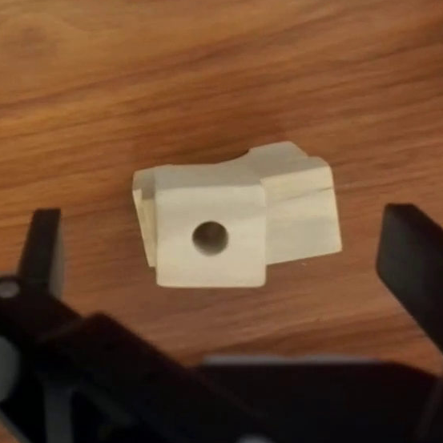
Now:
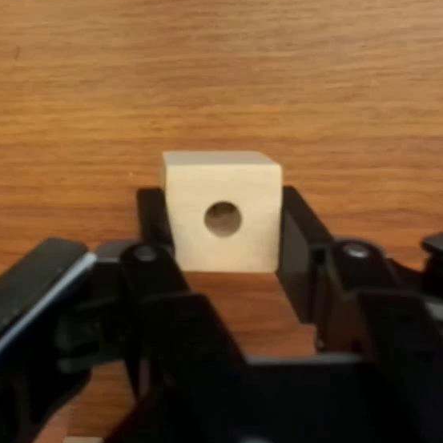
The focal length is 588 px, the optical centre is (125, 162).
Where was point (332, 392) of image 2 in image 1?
on the gripper
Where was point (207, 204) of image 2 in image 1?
moved
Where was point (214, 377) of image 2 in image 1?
on the gripper
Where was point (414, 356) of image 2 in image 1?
on the gripper
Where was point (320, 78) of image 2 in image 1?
out of view
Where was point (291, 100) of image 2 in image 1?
out of view
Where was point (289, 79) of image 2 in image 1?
out of view
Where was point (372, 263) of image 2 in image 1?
on the gripper
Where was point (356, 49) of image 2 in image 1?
out of view
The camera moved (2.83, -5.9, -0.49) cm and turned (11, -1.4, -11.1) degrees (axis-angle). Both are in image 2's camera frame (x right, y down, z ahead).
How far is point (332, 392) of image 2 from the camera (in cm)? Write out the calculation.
Match in image 1: it moves with the camera, so can't triangulate
Estimated depth ≈ 9.0 cm
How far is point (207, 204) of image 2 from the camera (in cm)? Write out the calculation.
Match in image 1: it moved, so can't triangulate
Estimated depth ≈ 15.6 cm
